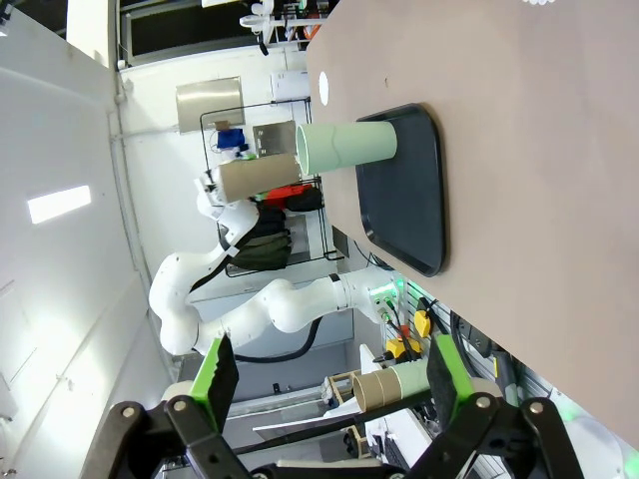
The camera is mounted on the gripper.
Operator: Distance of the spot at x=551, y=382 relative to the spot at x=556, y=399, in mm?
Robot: ~208 millimeters
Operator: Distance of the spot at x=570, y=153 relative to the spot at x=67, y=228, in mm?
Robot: ~3071 millimeters
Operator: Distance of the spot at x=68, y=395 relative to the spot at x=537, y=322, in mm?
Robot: ~2666 millimeters
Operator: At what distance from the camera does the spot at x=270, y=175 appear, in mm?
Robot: ~738 millimeters
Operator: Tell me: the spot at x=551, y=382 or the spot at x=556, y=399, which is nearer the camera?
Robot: the spot at x=551, y=382
